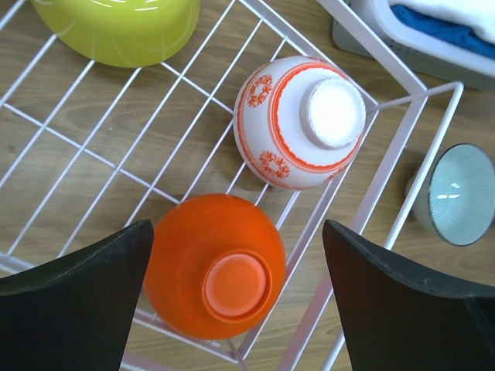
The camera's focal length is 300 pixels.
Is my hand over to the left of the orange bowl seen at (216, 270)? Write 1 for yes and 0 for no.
0
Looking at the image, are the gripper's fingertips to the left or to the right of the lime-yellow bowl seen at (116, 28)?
right
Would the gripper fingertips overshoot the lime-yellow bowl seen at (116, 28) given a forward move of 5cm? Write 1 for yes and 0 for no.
0
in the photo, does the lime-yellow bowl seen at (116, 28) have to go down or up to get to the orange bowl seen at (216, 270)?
down
